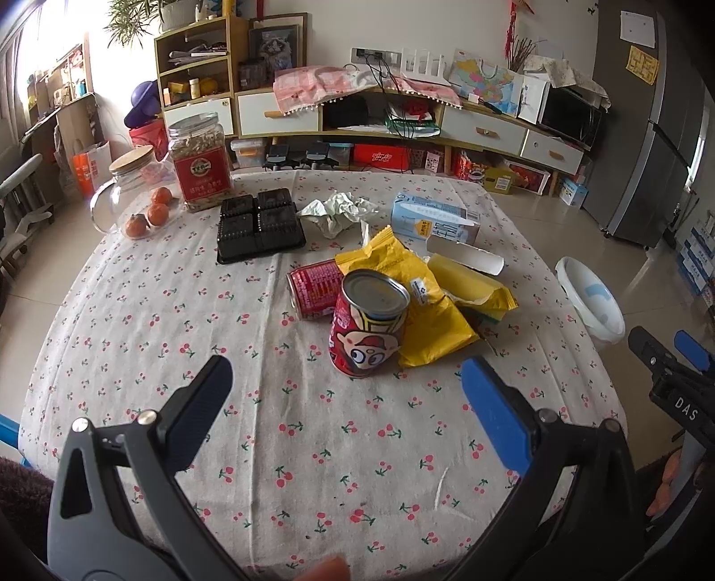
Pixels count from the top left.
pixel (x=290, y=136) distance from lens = 1.138 meters
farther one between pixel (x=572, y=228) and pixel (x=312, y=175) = Pixel (x=572, y=228)
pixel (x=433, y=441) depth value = 0.188 meters
